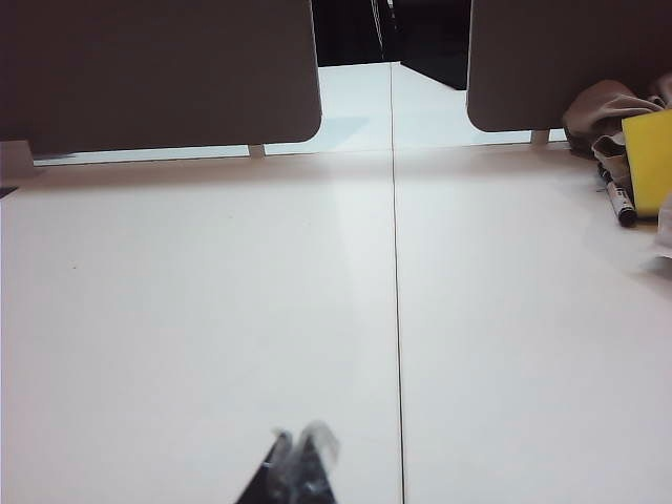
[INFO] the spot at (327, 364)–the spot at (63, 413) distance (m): 0.17
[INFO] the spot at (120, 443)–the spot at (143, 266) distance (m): 0.21
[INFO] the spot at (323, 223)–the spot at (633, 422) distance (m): 0.32
